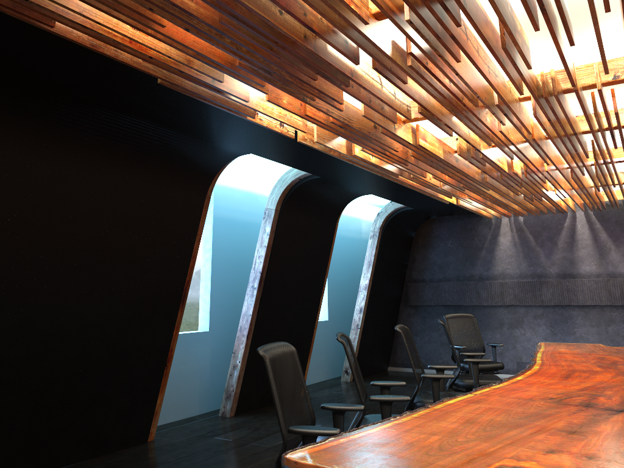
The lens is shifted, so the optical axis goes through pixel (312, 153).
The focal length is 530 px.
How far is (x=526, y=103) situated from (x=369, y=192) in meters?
2.94

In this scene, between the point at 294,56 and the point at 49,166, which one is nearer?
the point at 294,56

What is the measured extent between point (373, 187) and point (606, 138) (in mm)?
3354

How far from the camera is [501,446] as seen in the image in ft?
8.34

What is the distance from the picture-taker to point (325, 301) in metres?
10.3

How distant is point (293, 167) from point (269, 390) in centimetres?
336

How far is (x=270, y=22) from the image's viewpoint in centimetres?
280

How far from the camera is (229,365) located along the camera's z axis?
25.4 ft

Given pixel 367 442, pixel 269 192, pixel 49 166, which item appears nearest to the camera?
pixel 367 442

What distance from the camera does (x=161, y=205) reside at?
219 inches

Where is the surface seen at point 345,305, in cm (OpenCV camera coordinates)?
(69, 309, 1088)

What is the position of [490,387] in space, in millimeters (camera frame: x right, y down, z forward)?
(1375, 1806, 4124)

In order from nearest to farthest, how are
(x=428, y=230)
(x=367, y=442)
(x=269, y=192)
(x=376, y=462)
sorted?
(x=376, y=462) < (x=367, y=442) < (x=269, y=192) < (x=428, y=230)

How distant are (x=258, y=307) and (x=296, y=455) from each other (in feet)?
15.8

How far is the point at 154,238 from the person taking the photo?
5.54m

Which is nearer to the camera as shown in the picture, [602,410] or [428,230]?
[602,410]

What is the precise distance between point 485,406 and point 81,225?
363 centimetres

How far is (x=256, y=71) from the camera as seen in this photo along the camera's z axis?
3468 mm

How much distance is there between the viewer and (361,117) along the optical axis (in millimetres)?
4727

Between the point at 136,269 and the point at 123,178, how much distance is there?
0.96 metres

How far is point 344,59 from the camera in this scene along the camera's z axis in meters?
3.49

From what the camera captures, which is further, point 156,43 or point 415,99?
point 415,99

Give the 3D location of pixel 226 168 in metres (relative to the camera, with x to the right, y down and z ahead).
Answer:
(-1.33, 0.23, 8.33)
